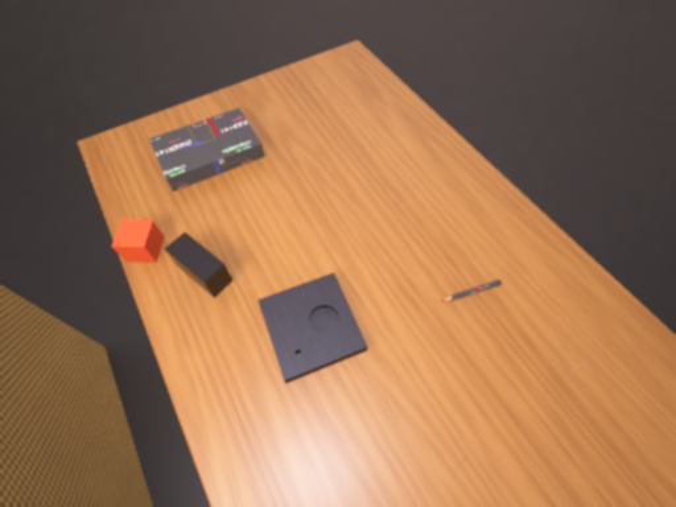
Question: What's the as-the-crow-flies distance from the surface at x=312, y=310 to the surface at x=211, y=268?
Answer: 6 in

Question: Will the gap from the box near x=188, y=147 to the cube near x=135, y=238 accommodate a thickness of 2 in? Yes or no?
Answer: Yes

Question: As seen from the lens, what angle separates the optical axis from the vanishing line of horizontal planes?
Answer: 59°

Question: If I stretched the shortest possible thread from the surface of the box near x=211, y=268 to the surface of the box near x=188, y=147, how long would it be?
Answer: 5 in

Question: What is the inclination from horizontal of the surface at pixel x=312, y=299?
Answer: 1°

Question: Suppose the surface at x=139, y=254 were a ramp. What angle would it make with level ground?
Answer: 90°

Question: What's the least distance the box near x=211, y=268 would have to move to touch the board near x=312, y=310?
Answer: 2 in

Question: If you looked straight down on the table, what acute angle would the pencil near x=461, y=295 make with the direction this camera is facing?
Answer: 72°

